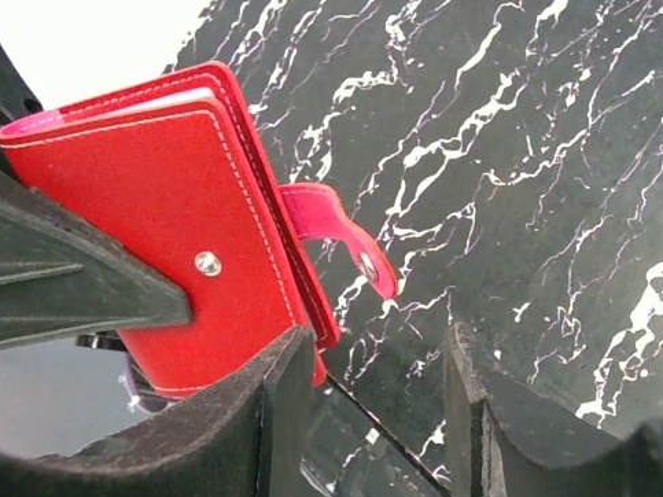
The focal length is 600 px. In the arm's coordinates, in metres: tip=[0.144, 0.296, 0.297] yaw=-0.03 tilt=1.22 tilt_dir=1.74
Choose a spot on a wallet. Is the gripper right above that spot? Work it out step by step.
Wallet: at (144, 157)
Spot straight below the gripper: (589, 409)
Error right in the picture ≈ -0.060 m
Error up in the picture ≈ 0.052 m
Picture right, in the arm's axes = (cos(yaw), sin(yaw)) = (cos(-0.03), sin(-0.03)) = (1.000, -0.030)
Picture up, in the arm's axes = (-sin(yaw), cos(yaw)) = (0.030, 1.000)
Move = error right × picture right + error up × picture up = -0.060 × (1.000, -0.030) + 0.052 × (0.030, 1.000) = (-0.058, 0.054) m
New position = tip + move = (0.144, 0.296) + (-0.058, 0.054) = (0.086, 0.350) m
Length of the move = √((-0.058)² + 0.054²) = 0.079 m
Lined up (within 0.02 m)? 0.079 ≥ 0.02, so no
